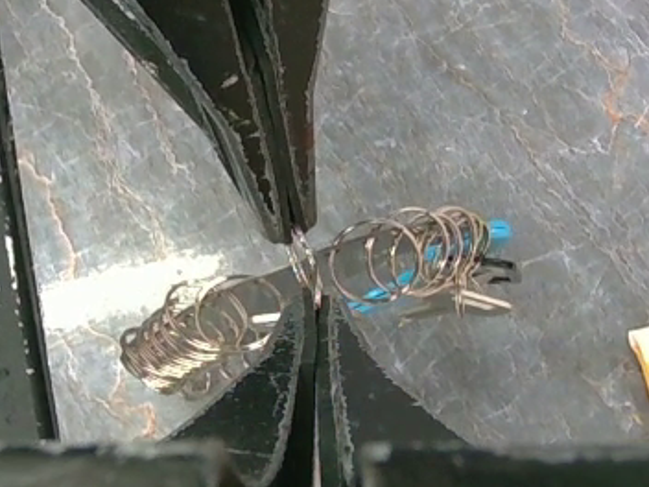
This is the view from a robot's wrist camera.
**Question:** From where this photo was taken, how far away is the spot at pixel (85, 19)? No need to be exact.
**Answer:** 373 millimeters or so.

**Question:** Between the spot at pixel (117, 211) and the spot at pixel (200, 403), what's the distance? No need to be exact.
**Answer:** That's roughly 100 millimeters.

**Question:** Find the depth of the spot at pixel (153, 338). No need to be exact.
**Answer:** About 325 millimeters.

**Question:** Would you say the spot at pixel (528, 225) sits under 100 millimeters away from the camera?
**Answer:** no

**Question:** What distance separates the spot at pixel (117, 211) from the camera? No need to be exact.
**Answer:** About 346 millimeters from the camera.

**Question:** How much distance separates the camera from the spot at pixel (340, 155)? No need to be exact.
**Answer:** About 355 millimeters from the camera.

